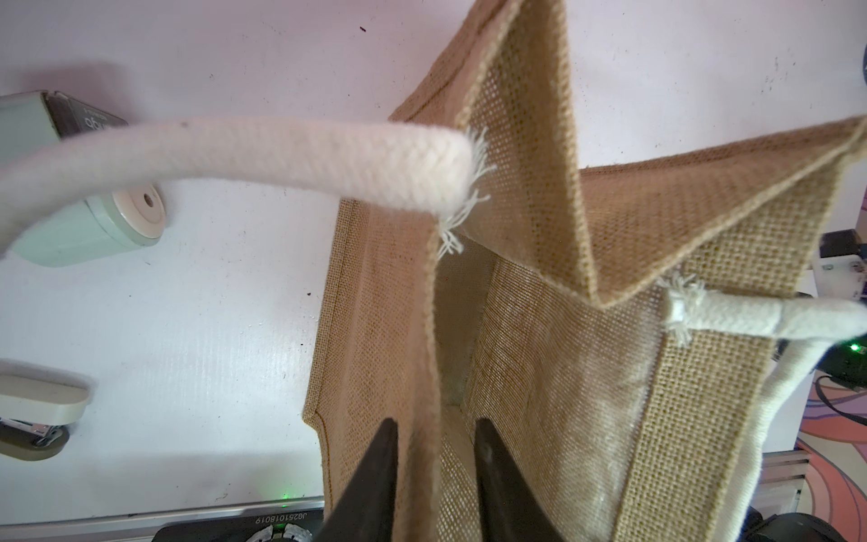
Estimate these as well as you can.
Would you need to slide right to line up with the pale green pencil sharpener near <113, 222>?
no
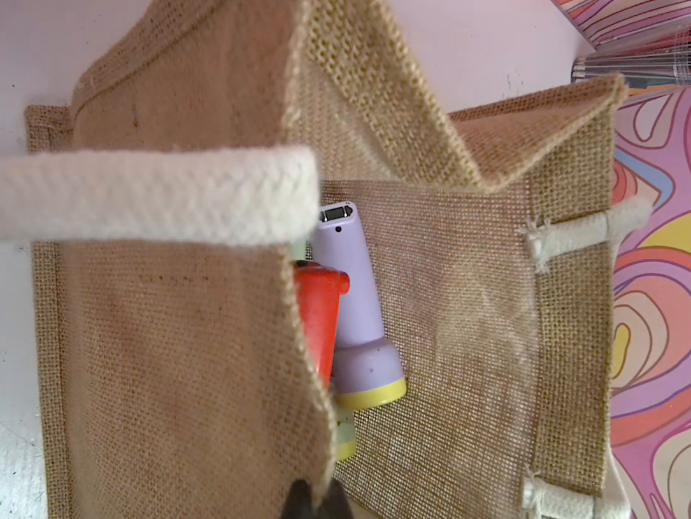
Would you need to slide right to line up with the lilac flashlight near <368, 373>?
yes
